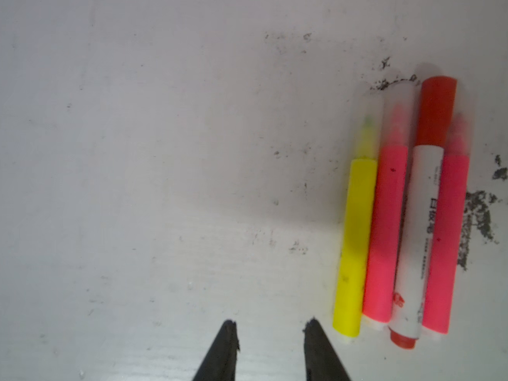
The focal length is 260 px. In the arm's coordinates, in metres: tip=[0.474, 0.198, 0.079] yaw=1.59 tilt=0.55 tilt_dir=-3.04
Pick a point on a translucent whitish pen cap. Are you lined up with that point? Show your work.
Translucent whitish pen cap: pixel (400, 95)
Spot straight below the gripper: (274, 280)
Error right in the image: about 0.073 m
Error up in the image: about 0.102 m
Image right, in the arm's axes = (cos(yaw), sin(yaw)) = (cos(1.59), sin(1.59)) = (-0.019, 1.000)
Image up, in the arm's axes = (-sin(yaw), cos(yaw)) = (-1.000, -0.019)
Move = error right * image right + error up * image up = 0.073 * (-0.019, 1.000) + 0.102 * (-1.000, -0.019) = (-0.103, 0.071) m
Goal = tip + move = (0.474, 0.198) + (-0.103, 0.071) = (0.371, 0.269) m
Length of the move = sqrt((-0.103)^2 + 0.071^2) = 0.125 m
Lined up (within 0.02 m)? 0.125 >= 0.02, so no
